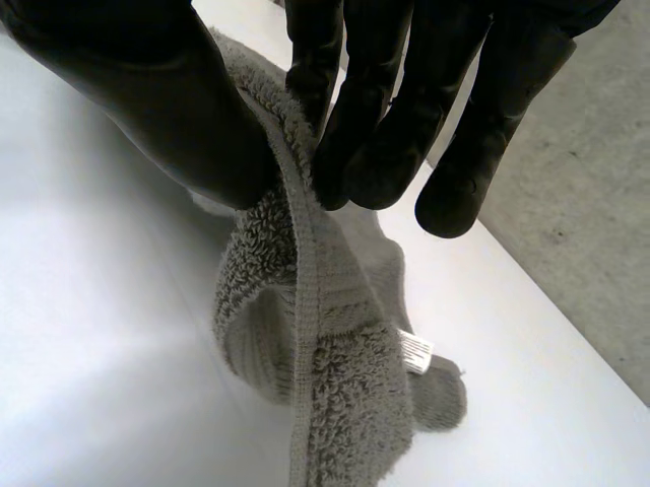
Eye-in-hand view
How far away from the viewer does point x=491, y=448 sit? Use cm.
Point x=491, y=448 sits about 34.4 cm away.
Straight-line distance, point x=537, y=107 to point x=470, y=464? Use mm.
They're about 511 mm apart.
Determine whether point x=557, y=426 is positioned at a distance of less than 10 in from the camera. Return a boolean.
false
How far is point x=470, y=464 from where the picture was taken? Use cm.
Depth: 32.1 cm.
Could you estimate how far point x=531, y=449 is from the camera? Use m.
Its depth is about 0.369 m.
